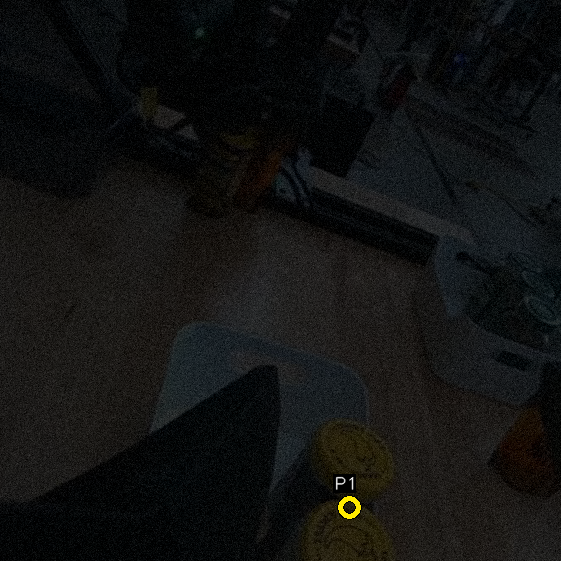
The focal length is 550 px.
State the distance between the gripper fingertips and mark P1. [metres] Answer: 0.177
